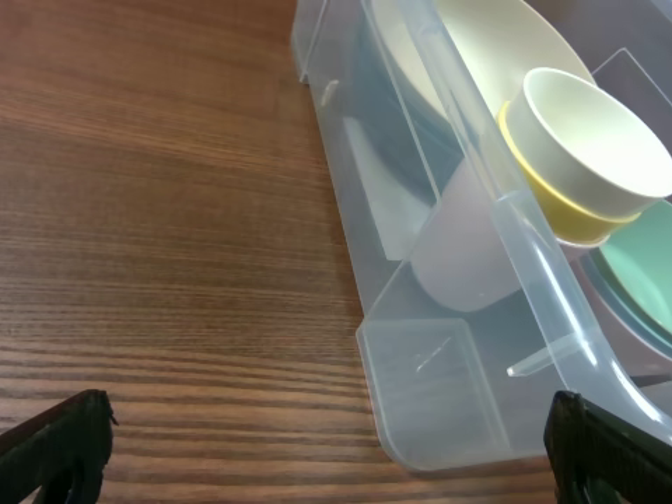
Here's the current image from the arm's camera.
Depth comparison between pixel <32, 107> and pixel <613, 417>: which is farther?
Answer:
Pixel <32, 107>
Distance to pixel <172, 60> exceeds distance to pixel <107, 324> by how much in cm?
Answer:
10.8 cm
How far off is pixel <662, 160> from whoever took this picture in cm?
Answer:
18.6 cm
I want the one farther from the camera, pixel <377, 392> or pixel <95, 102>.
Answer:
Pixel <95, 102>
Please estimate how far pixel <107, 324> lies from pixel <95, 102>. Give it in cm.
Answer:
14.1 cm
